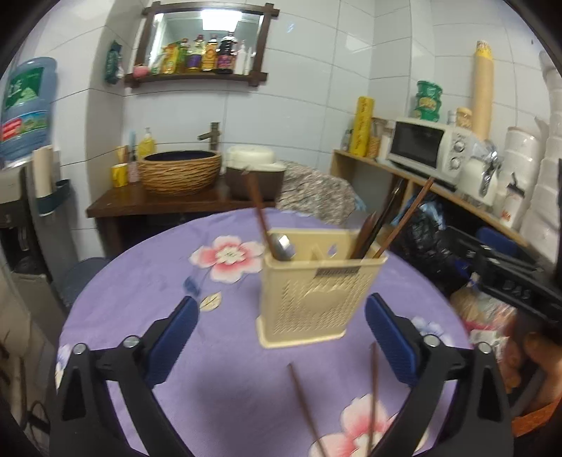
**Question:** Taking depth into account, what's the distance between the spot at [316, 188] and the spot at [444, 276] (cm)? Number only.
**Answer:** 61.0

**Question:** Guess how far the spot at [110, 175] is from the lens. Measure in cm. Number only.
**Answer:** 77.5

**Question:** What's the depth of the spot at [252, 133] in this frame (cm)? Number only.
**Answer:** 109.0

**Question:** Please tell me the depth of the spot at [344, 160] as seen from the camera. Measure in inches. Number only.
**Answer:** 51.6

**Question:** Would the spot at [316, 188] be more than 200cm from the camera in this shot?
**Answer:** No

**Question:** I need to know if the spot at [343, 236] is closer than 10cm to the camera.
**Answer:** No

